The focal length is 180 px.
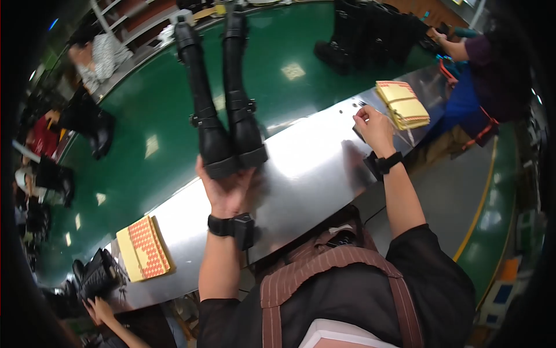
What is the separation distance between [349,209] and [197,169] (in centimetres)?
48.9

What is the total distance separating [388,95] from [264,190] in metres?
0.51

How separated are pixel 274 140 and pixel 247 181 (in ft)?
2.35

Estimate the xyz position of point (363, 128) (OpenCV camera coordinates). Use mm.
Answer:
(179, -93, 352)

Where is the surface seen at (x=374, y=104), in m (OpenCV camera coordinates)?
(0.299, -0.215, 0.488)

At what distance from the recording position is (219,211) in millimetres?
304

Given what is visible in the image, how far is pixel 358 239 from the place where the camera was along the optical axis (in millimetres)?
417

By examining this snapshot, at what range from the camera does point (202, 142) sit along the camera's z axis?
27.6 cm

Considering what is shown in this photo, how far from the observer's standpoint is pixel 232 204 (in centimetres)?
31.7

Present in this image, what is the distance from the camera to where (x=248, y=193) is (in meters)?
0.44

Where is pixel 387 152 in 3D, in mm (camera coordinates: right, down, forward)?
(212, -37, 311)

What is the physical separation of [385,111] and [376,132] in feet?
0.80

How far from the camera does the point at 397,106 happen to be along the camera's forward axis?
0.46 meters

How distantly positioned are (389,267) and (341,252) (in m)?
0.09

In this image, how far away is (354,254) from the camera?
226 millimetres

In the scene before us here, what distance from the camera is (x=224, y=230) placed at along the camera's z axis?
30.1 centimetres

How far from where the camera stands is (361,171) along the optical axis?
17.87 inches
